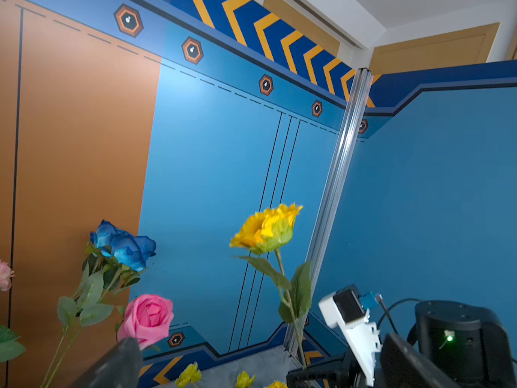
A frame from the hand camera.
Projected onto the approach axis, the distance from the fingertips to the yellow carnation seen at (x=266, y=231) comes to 7.3 in.
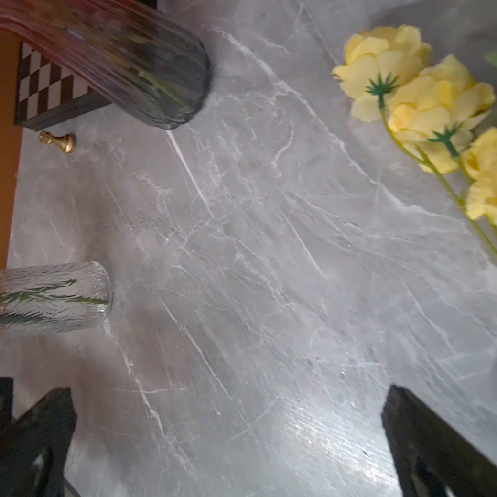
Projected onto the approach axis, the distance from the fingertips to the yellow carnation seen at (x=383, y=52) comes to 6.8 in.
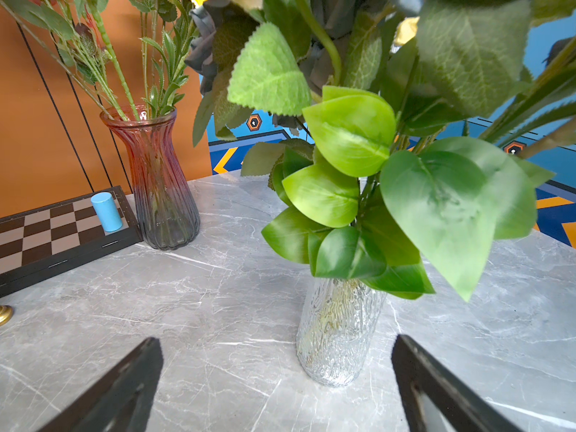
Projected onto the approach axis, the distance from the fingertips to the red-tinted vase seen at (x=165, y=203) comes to 11.8 in.
